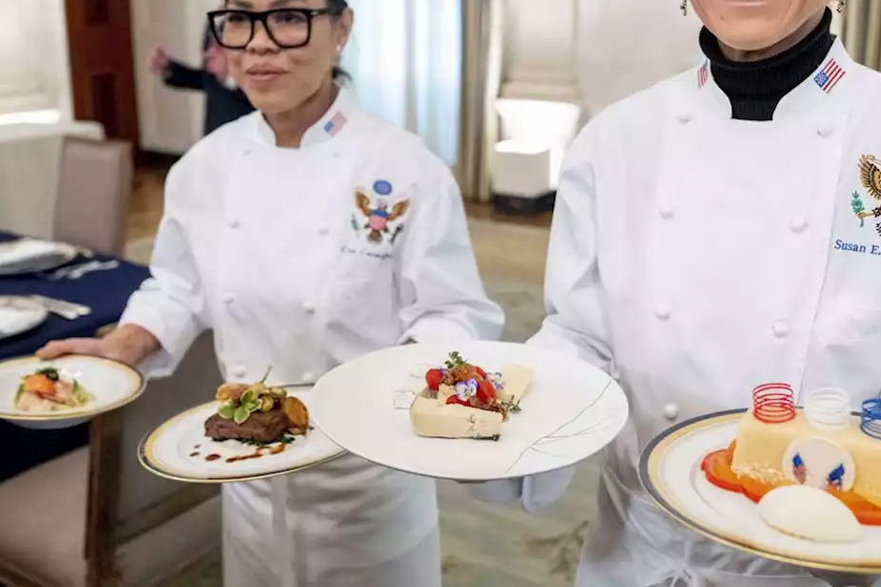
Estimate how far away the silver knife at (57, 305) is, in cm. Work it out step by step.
Edge pixels: (30, 298), (91, 312)
Physical size across the view ≈ 13.6 cm
Size in pixels = √((91 − 30)² + (312 − 298)²) = 63 px
Focal length ≈ 900 px
Distance = focal length × physical size ÷ size in pixels = 900 × 13.6 ÷ 63 = 194.3 cm
